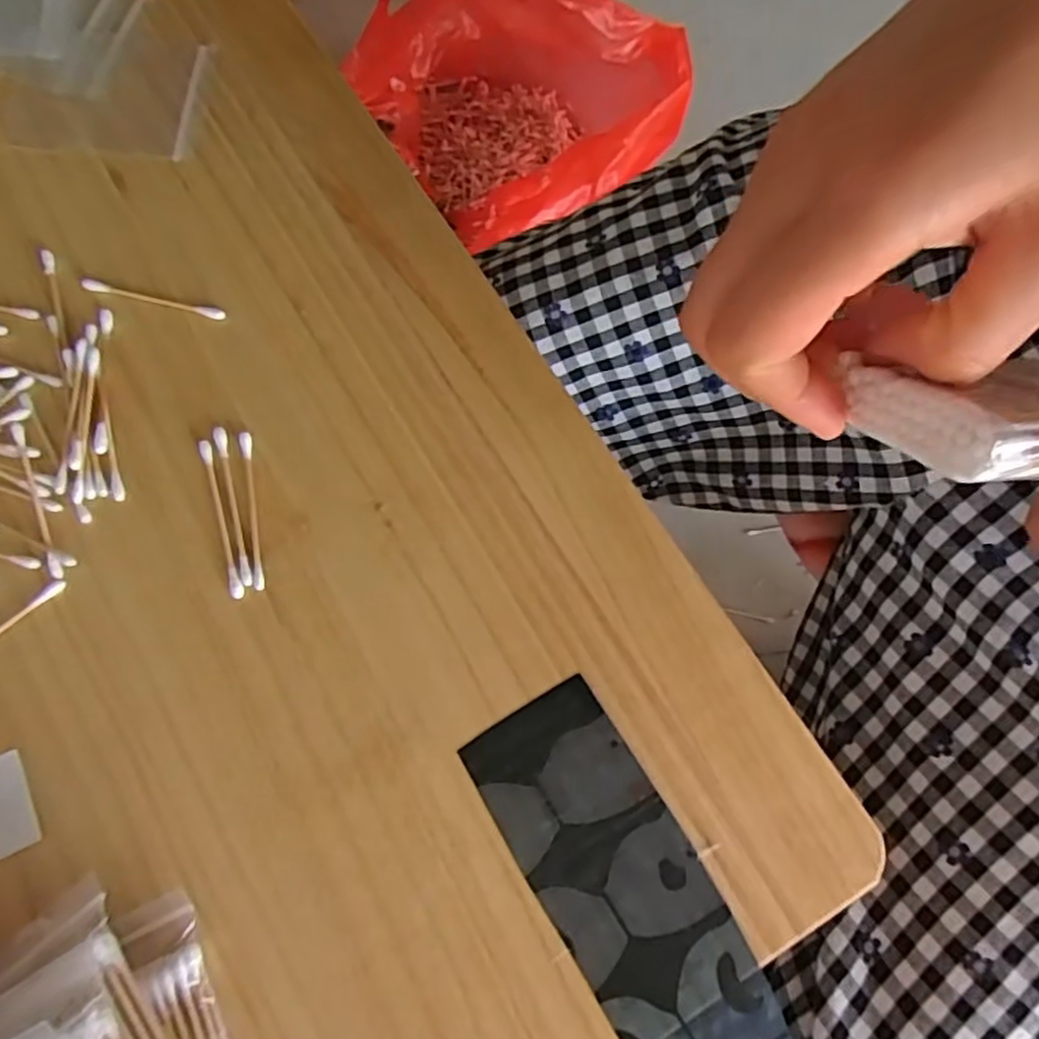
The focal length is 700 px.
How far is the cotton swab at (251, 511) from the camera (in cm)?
30.6
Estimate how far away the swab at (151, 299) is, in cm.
33.2
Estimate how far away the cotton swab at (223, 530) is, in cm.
30.6
